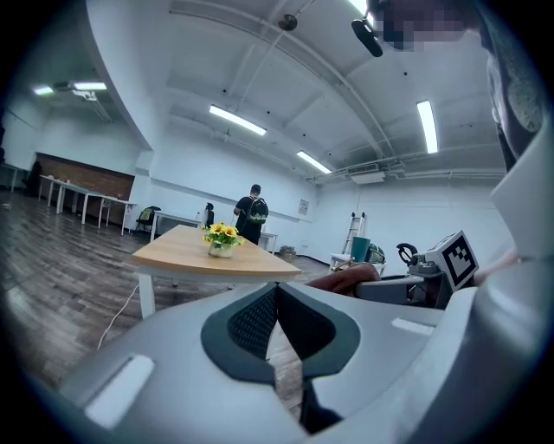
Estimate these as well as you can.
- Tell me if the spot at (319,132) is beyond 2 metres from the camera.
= Yes
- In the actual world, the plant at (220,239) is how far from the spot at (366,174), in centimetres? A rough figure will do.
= 394
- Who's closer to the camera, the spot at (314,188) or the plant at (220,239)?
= plant at (220,239)
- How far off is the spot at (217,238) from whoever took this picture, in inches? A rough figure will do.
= 24
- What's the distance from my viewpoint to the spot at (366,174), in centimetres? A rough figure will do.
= 309
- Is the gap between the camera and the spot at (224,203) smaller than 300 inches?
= Yes
